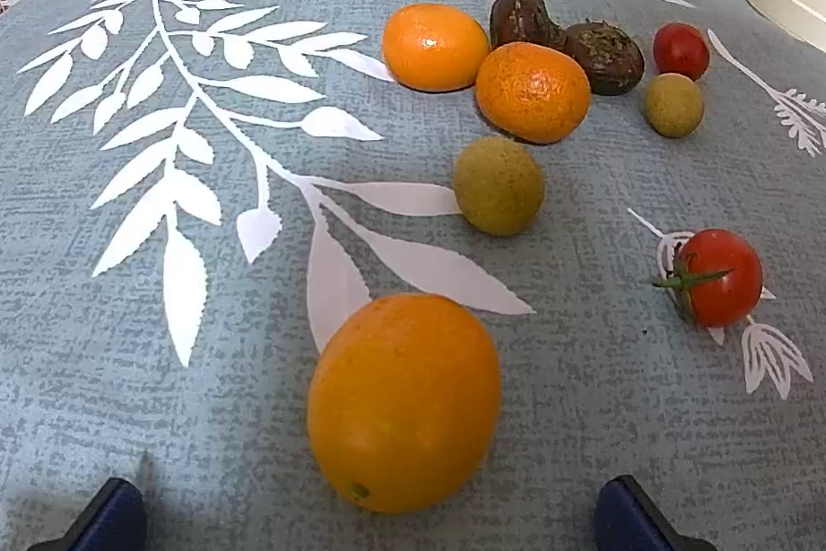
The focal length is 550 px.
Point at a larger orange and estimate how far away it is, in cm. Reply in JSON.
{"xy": [404, 399], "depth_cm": 9.2}
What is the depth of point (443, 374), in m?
0.10
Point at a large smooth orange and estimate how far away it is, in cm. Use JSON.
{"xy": [433, 47], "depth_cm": 18.2}
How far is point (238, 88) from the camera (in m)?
0.21
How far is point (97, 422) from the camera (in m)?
0.12
